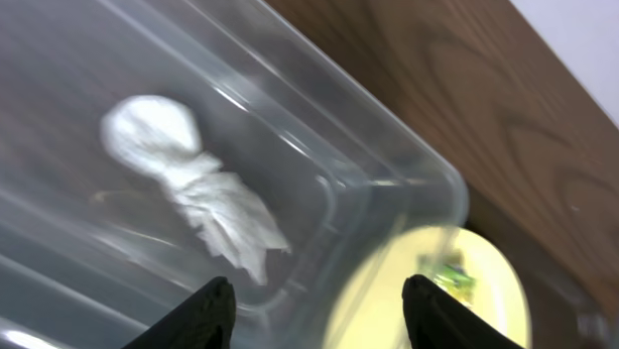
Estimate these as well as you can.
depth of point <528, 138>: 30.8 centimeters
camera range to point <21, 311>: 17.4 centimeters
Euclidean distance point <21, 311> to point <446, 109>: 31.3 centimeters
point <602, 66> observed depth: 30.8 centimeters
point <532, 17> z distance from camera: 30.8 centimeters
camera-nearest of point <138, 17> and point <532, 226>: point <138, 17>
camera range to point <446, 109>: 27.5 centimeters
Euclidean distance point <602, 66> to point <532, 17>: 8.3 centimeters
